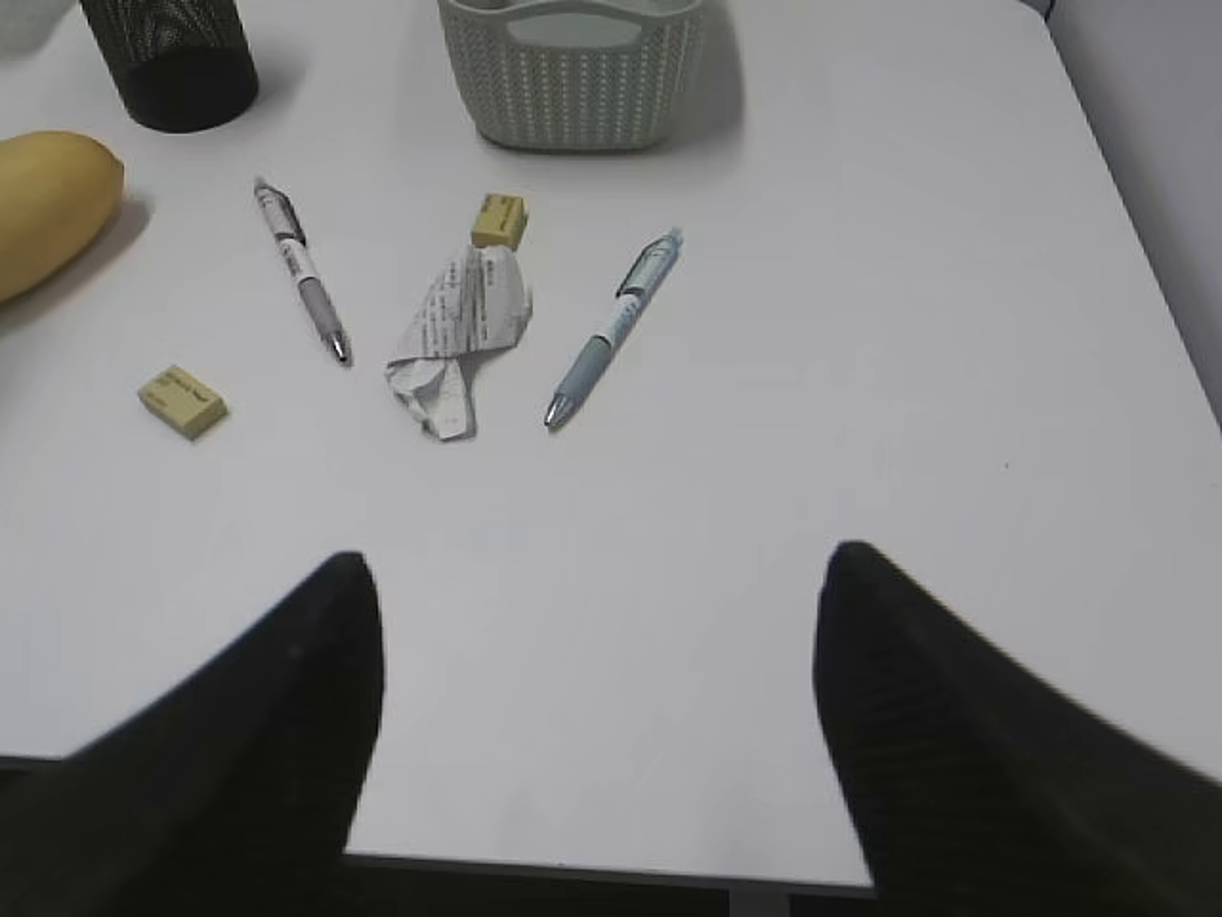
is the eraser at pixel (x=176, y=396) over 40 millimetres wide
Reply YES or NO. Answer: NO
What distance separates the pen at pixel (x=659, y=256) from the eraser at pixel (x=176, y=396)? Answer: My estimate is 235 millimetres.
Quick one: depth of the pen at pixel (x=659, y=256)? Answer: Around 477 millimetres.
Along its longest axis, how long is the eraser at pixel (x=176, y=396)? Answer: Around 34 millimetres, longest side.
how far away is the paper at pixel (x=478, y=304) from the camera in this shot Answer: 429 millimetres.
